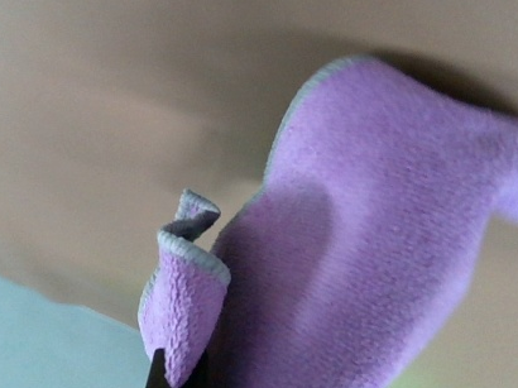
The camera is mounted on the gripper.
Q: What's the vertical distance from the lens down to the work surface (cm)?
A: It's 14.9 cm up.
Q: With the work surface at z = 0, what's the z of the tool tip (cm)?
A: I'd estimate 11.9 cm.
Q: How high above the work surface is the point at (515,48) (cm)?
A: Its height is 0.0 cm.
